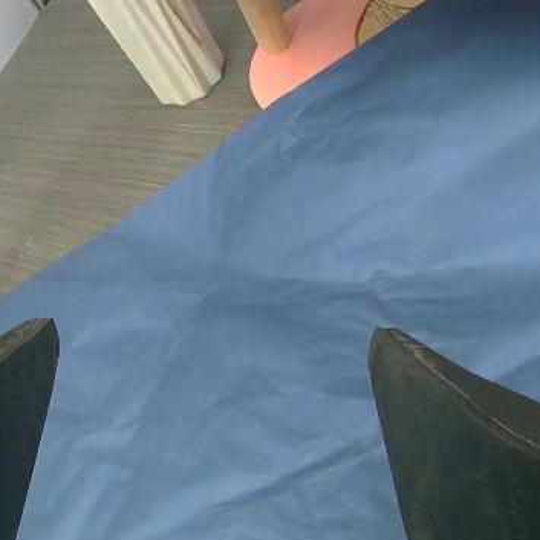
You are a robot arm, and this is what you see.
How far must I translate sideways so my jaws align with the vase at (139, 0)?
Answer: Left by 6.9 centimetres.
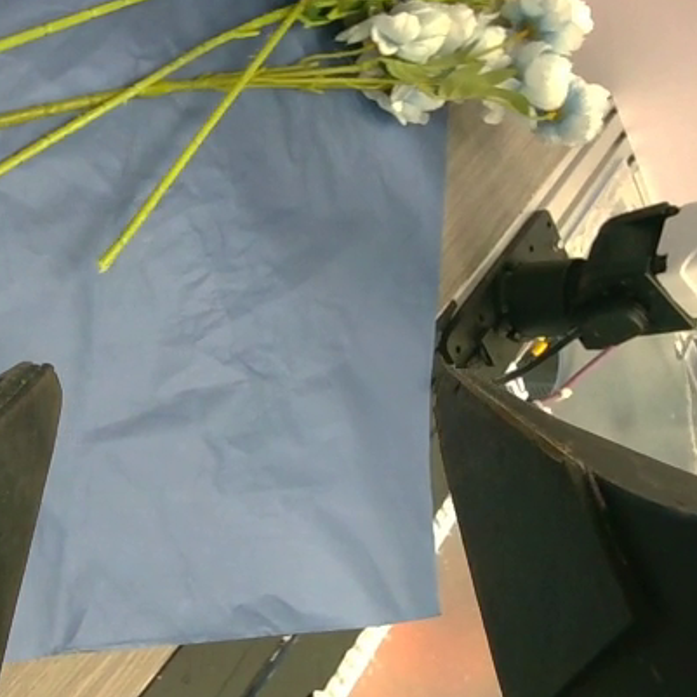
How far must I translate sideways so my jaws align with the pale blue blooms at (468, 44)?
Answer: Right by 15.1 centimetres.
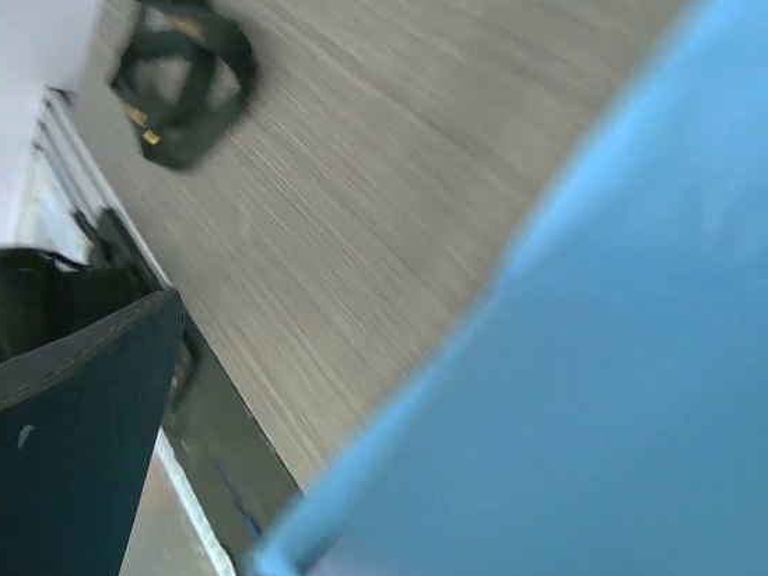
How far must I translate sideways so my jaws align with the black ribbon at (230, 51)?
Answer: Left by 6.9 centimetres.
